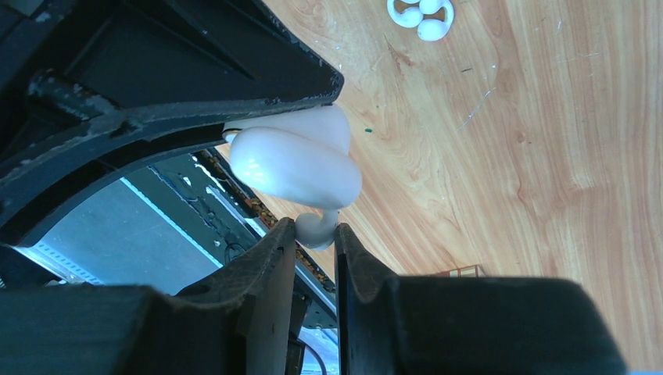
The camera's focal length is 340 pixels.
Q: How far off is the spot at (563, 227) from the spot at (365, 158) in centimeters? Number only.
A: 19.3
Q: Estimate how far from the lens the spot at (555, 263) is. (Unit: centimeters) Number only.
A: 33.9
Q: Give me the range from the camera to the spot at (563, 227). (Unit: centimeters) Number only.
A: 30.6
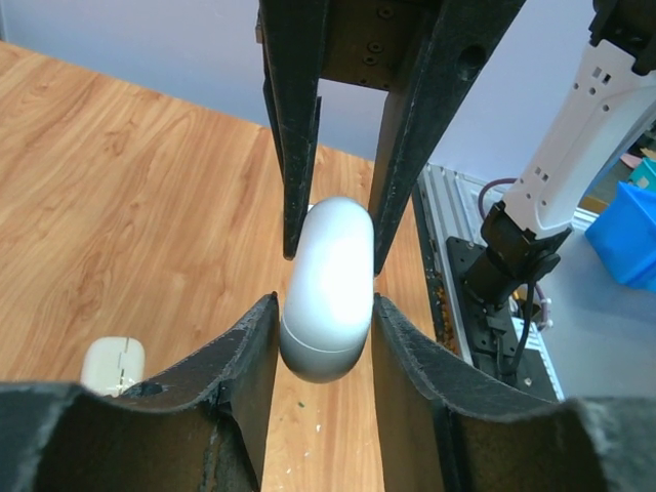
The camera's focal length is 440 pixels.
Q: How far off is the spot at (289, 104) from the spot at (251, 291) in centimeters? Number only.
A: 36.4
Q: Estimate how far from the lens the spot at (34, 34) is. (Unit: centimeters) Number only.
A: 69.0
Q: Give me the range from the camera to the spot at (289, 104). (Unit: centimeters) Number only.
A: 13.2
